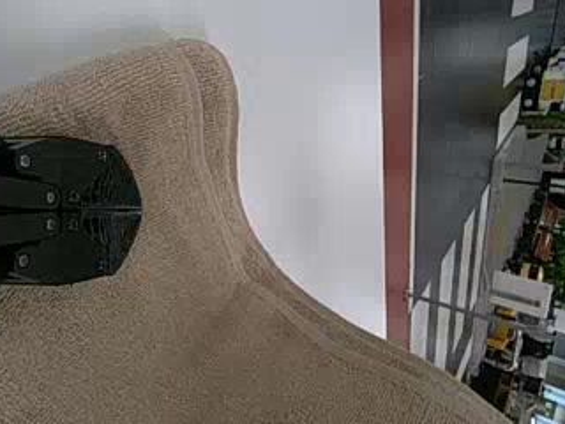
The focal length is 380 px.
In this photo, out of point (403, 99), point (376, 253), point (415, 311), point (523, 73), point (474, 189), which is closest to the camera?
point (376, 253)

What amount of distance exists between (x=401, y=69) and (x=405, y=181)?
2.767 ft

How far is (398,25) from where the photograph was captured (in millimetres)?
2430

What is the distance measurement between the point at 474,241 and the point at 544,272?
4.833 metres

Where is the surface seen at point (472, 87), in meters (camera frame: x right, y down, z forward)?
(2.104, -1.384, 4.297)

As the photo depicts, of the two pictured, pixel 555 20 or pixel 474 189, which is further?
pixel 555 20

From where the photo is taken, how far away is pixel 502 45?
5257 millimetres

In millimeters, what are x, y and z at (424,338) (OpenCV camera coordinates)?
(1605, 1434, 4384)

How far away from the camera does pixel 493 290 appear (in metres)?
7.010

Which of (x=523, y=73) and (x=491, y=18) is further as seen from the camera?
(x=523, y=73)

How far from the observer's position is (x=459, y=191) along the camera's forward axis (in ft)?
15.159

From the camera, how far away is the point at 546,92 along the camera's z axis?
287.59 inches

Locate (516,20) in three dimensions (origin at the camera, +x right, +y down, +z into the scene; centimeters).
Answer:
(349.5, -286.9, 579.0)

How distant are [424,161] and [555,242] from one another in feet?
33.195

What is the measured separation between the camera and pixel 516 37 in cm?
603.4

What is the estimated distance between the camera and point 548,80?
723.8 centimetres

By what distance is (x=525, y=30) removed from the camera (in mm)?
6504

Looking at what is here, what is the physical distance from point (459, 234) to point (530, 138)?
4.794 meters

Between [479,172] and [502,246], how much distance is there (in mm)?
3591

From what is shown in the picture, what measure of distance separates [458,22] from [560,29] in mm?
10186

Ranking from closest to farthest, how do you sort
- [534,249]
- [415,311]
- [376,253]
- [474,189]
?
[376,253], [415,311], [474,189], [534,249]

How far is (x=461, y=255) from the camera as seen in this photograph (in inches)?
208.51

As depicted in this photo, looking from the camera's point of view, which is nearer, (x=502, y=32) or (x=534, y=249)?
(x=502, y=32)
